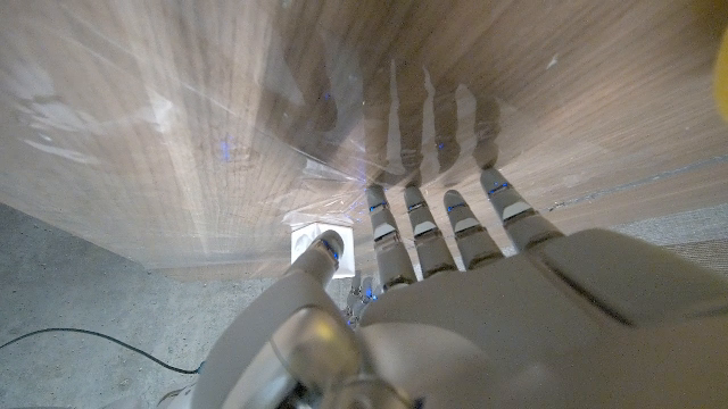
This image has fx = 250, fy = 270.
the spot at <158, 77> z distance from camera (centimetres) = 7.9
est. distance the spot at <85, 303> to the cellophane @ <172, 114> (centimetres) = 100.9
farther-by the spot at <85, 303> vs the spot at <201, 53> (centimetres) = 66.3
